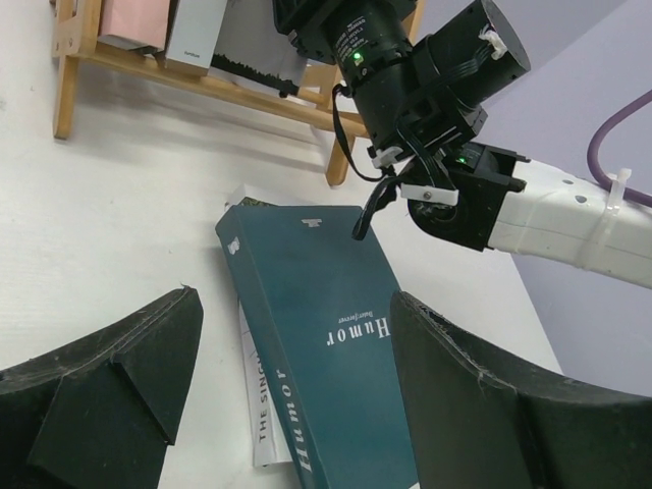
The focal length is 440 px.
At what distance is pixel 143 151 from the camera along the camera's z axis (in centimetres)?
44.9

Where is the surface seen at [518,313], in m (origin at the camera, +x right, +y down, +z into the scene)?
(0.331, 0.119, 0.775)

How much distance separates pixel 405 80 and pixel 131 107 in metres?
0.313

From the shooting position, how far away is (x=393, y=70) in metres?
0.305

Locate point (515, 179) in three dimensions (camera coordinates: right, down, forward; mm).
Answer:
(128, -44, 303)

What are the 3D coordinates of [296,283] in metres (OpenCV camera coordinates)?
(-0.026, 0.034, 0.385)

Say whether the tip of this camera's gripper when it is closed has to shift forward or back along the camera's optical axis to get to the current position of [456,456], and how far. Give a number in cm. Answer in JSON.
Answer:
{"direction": "back", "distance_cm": 6.8}

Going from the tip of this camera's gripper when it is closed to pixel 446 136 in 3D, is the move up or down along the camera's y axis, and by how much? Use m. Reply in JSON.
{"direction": "up", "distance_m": 0.091}

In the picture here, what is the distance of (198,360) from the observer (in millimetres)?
378

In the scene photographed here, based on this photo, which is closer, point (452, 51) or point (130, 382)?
point (130, 382)

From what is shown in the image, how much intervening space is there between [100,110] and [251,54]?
0.550ft

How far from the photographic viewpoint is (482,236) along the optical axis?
0.319 m

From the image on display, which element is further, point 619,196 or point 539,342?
point 539,342

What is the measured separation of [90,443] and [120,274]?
0.326 m

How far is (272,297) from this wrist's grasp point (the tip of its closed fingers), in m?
0.217

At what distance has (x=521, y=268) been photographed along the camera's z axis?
90.3 cm

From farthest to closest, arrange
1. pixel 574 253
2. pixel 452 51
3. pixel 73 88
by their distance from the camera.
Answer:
pixel 73 88
pixel 574 253
pixel 452 51

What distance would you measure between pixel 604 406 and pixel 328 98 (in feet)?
2.082

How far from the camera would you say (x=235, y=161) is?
0.526 m

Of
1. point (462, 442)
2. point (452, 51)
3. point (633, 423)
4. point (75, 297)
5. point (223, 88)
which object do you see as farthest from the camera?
point (223, 88)

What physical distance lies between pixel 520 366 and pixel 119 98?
493 mm

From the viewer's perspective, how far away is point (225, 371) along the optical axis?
15.30 inches

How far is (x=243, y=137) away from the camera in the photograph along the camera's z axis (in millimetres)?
557

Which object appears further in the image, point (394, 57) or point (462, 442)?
point (394, 57)

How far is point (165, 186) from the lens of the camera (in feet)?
1.458

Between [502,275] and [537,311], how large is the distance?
0.128 metres

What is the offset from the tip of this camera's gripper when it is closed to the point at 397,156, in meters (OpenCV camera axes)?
(0.062, -0.081, 0.171)
